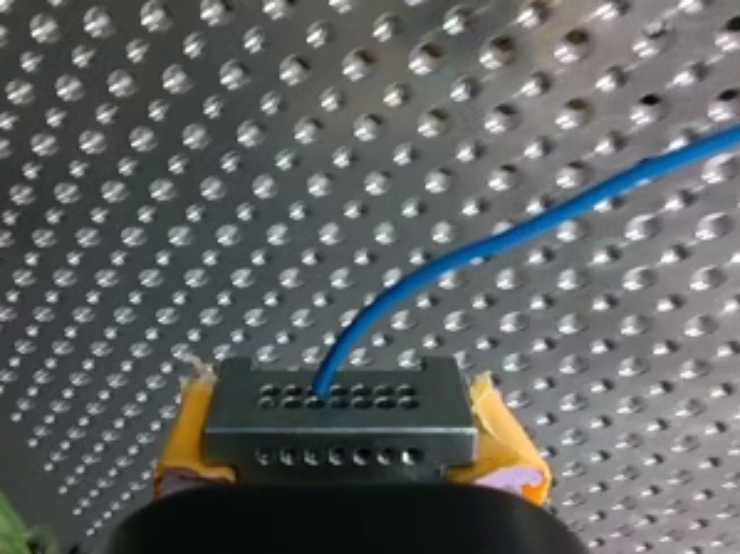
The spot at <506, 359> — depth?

28.8 cm.

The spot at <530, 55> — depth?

21.5 cm.

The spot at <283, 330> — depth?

30.1 cm.

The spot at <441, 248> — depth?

26.1 cm.

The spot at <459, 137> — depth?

23.4 cm.

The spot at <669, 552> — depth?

33.7 cm.

